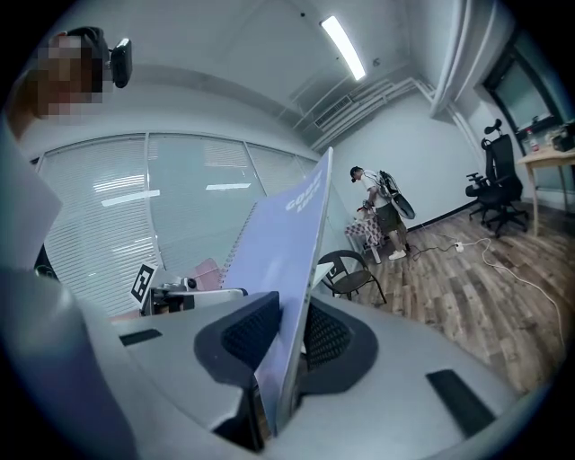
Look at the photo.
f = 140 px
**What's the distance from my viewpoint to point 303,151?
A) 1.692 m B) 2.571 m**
B) 2.571 m

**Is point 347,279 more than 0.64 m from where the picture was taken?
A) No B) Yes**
B) Yes

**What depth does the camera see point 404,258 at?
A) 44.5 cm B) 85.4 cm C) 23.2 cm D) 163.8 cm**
D) 163.8 cm

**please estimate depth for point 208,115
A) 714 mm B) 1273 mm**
B) 1273 mm

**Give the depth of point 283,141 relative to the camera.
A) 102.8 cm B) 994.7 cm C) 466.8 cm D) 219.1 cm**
D) 219.1 cm

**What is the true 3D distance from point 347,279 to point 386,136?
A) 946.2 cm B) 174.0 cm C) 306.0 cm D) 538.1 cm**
C) 306.0 cm

